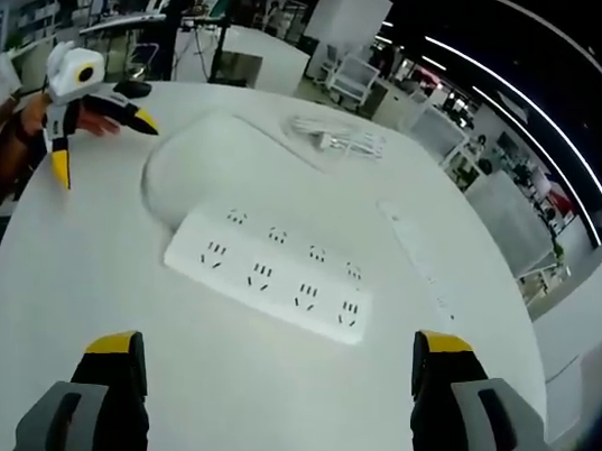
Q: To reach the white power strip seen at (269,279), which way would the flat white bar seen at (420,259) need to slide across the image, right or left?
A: Left
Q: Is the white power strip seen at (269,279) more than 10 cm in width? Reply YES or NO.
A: NO
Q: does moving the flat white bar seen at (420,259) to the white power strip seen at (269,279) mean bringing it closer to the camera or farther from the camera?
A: Closer
